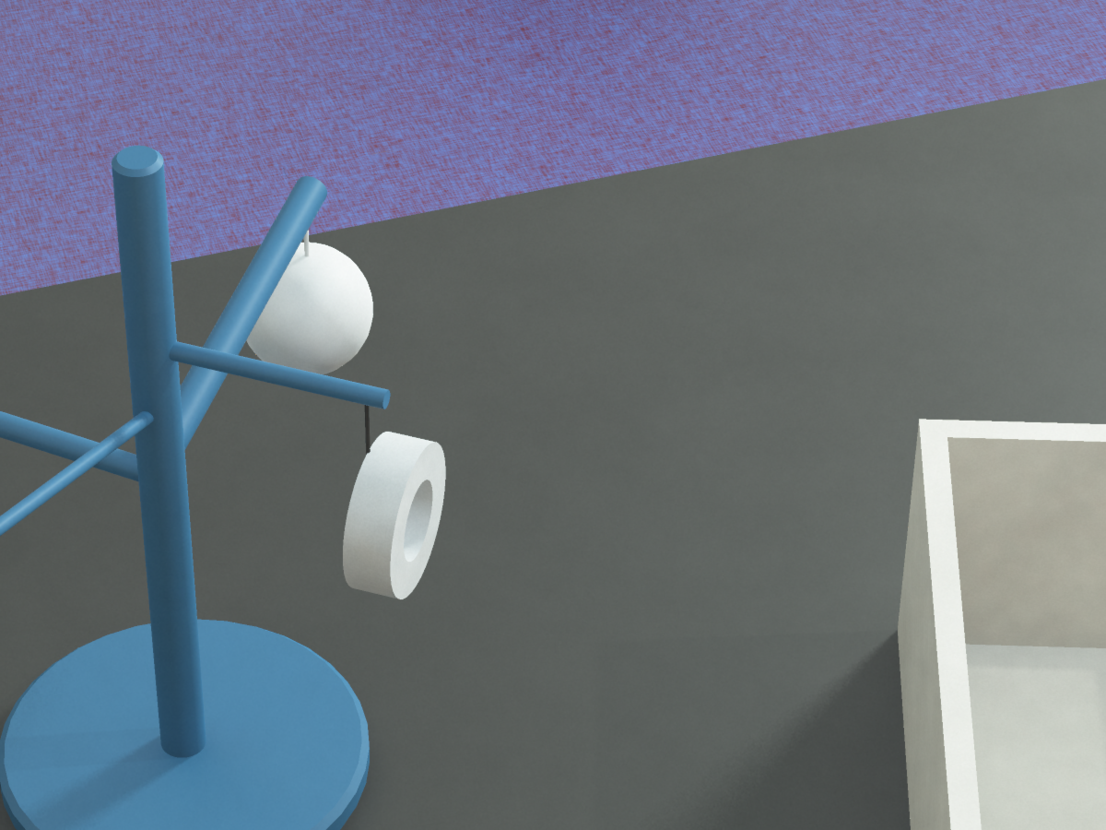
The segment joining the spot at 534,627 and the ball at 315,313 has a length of eighteen centimetres.
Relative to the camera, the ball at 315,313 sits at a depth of one hundred forty-six centimetres.
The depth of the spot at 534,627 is one hundred fifty-three centimetres.
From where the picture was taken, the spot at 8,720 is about one hundred forty-six centimetres away.
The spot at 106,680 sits one hundred forty-eight centimetres from the camera.
